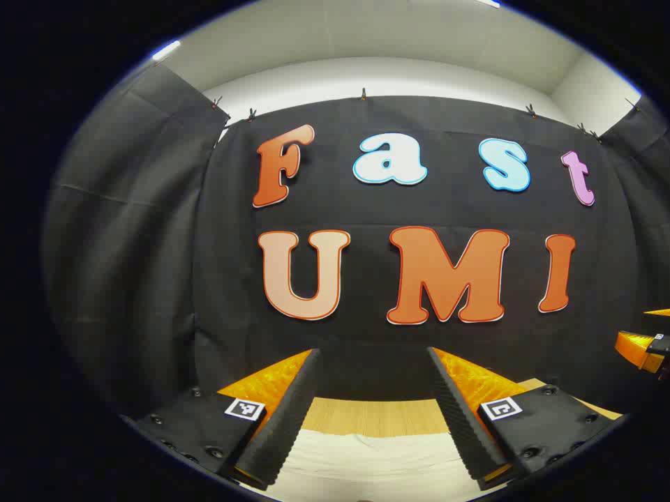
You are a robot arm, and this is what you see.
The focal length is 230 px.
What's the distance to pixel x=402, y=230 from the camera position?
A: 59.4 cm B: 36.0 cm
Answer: A
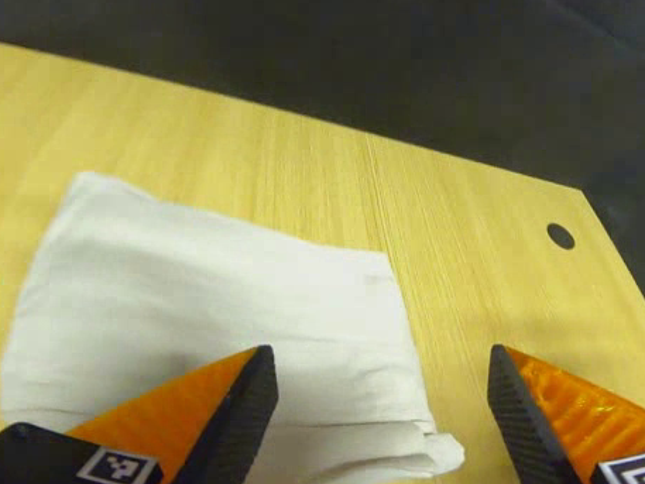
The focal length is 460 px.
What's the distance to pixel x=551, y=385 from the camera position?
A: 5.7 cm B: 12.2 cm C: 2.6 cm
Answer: B
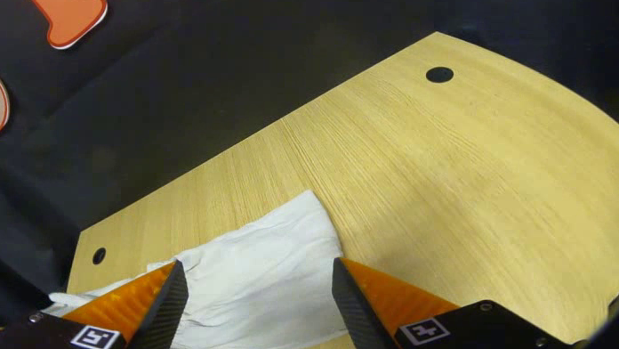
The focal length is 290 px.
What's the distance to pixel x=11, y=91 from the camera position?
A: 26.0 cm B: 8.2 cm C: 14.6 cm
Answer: A
